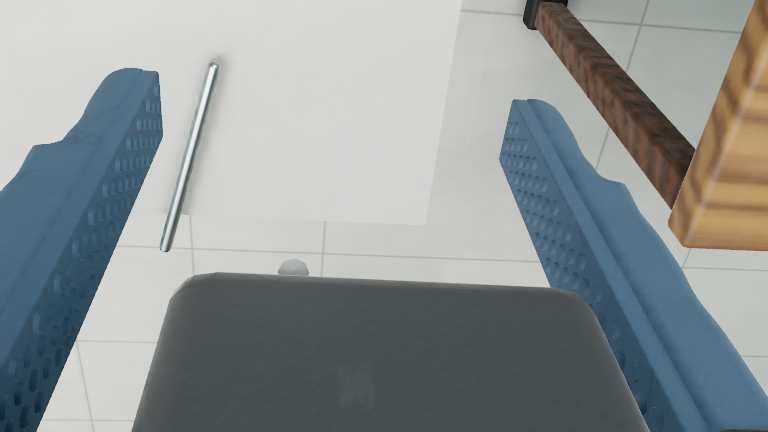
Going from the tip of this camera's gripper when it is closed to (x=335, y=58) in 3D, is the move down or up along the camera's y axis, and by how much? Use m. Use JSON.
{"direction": "up", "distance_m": 0.067}

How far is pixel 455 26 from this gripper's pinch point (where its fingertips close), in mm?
251

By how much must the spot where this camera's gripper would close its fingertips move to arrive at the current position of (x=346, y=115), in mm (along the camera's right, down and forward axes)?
(-12, -37, 257)

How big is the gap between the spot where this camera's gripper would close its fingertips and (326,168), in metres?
0.278

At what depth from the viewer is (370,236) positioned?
5.382 feet

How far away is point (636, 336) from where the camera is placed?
9.9cm

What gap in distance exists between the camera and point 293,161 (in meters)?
0.439

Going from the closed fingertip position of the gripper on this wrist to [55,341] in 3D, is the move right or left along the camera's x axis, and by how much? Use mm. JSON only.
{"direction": "left", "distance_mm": 35}

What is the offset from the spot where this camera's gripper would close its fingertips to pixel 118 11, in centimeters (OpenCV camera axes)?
(-13.3, -8.7, 21.3)

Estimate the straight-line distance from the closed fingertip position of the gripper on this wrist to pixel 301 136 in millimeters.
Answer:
267

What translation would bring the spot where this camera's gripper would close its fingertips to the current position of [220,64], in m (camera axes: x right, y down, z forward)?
(-0.081, -0.062, 0.227)

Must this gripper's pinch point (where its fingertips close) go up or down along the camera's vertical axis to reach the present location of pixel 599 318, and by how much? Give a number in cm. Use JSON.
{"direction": "down", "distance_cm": 3.9}

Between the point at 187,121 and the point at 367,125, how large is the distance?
0.353 feet

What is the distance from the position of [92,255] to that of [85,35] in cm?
31.4

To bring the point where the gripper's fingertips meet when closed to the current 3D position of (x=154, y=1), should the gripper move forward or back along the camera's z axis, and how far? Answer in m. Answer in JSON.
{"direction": "forward", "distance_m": 0.211}

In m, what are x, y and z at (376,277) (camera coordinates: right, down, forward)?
(-0.018, 0.150, 1.711)

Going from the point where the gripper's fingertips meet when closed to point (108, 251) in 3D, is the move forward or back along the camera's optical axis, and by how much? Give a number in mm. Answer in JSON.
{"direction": "back", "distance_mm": 45}

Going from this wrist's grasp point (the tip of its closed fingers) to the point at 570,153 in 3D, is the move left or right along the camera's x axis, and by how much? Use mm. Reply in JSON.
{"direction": "right", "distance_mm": 49}

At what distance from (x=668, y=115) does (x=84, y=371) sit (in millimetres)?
1549

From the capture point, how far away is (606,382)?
4.5 centimetres
